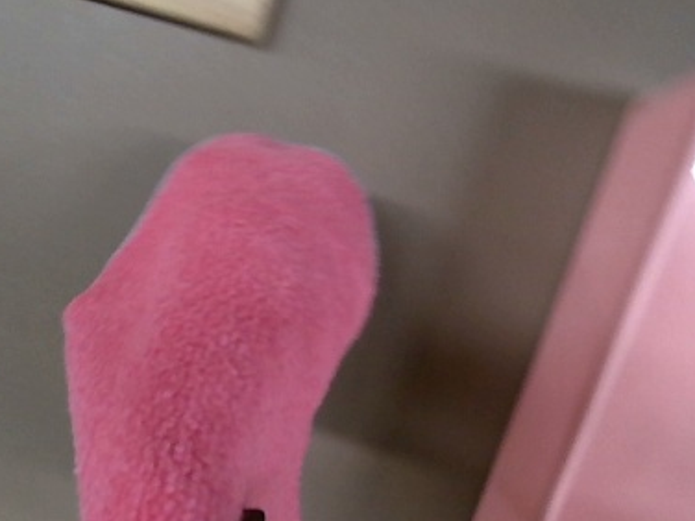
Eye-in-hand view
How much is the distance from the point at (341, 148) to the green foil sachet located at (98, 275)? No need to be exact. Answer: No green foil sachet in view, so I can't say.
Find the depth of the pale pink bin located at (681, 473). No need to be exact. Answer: 0.36 m
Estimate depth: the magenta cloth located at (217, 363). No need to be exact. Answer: 0.16 m
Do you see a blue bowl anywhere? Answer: no
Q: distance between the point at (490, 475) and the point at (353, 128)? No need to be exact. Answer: 0.18 m
